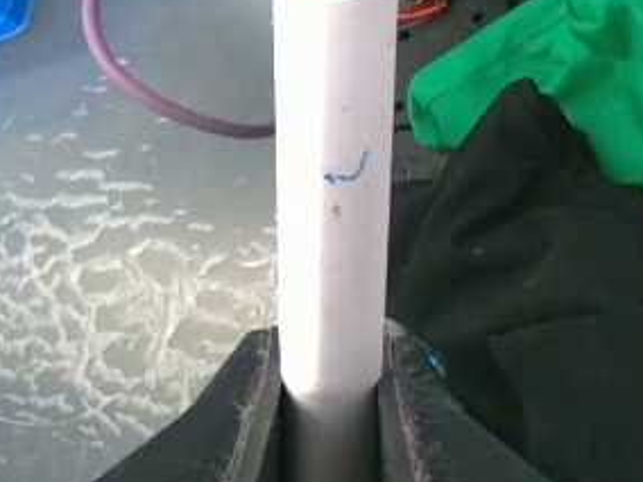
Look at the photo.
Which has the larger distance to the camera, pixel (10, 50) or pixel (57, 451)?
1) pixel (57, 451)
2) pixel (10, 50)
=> 2
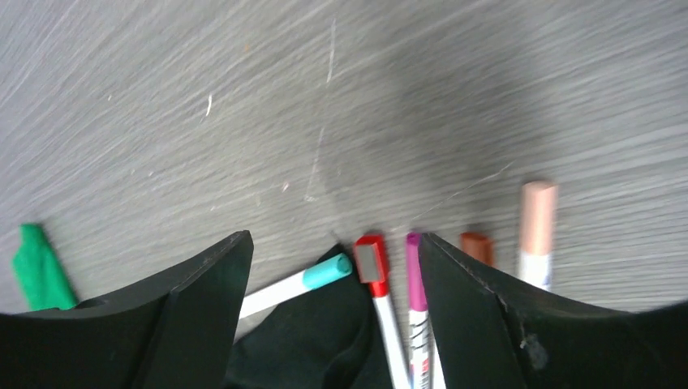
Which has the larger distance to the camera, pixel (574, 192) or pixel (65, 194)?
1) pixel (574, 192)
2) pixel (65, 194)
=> 2
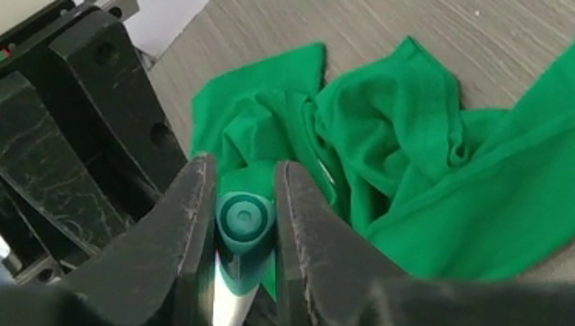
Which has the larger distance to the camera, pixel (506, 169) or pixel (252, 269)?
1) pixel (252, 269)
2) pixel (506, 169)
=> 2
